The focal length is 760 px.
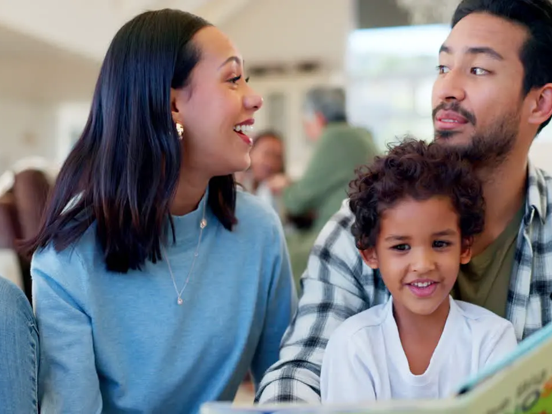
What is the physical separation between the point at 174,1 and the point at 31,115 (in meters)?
2.72

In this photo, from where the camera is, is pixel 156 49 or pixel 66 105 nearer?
pixel 156 49

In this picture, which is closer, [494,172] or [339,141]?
[494,172]

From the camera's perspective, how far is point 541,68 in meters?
1.46

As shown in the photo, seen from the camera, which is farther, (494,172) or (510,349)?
(494,172)

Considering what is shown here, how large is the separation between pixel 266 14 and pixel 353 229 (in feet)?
26.5

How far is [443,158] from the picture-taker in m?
1.28

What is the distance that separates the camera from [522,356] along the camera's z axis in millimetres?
749

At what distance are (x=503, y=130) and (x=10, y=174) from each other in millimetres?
2963

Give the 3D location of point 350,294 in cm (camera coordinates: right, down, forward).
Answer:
(14, 16, 141)

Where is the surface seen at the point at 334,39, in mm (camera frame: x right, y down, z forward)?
(680, -1933, 8746)

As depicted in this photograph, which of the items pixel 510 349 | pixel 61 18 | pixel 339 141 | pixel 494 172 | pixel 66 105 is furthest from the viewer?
pixel 66 105

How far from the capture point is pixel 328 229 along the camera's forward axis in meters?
1.46

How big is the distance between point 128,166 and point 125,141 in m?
0.05

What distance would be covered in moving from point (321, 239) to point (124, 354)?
0.42 meters

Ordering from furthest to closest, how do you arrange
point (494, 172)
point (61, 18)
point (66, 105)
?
point (66, 105) > point (61, 18) > point (494, 172)

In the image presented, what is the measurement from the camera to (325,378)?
4.03ft

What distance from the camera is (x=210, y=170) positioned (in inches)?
57.3

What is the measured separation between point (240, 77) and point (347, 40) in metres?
7.42

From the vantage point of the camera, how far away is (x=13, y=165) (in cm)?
940

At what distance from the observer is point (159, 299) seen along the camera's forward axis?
1.42 m

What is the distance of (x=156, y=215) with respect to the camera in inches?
53.9

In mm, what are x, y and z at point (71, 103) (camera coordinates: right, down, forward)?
(-2642, -1332, 9916)
